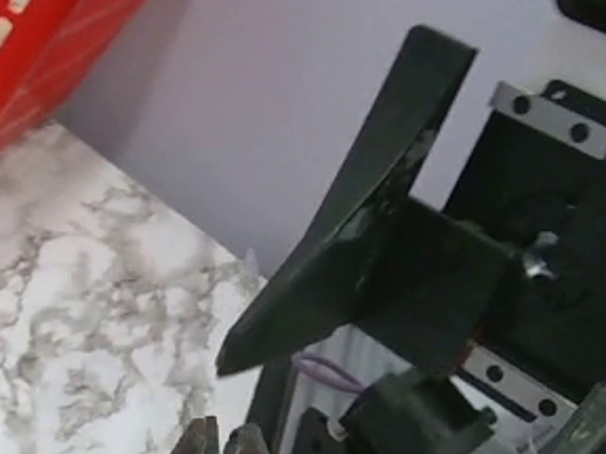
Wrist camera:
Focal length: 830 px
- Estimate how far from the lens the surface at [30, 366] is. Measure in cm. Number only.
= 51.9
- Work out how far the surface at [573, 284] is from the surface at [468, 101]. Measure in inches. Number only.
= 20.8
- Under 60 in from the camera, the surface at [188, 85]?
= yes
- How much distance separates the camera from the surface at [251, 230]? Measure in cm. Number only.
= 84.4
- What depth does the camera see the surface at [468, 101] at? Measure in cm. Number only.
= 76.0
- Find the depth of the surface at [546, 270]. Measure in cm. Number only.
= 26.1
